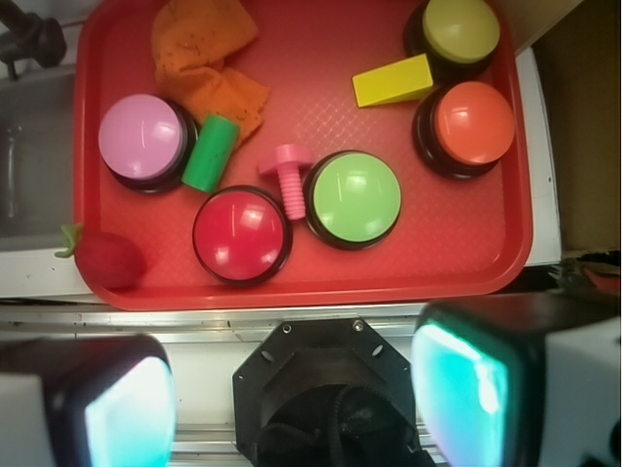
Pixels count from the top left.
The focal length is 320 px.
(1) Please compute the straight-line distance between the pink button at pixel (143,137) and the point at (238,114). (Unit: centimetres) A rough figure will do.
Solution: ~8 cm.
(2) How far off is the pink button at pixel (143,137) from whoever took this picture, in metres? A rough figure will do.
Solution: ~0.25 m.
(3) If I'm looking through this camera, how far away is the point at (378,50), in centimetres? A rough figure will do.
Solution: ~30 cm.
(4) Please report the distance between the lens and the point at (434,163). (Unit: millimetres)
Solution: ~282 mm.
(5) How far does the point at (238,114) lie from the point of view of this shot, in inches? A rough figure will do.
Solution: ~11 in.
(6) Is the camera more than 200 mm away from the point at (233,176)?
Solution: Yes.
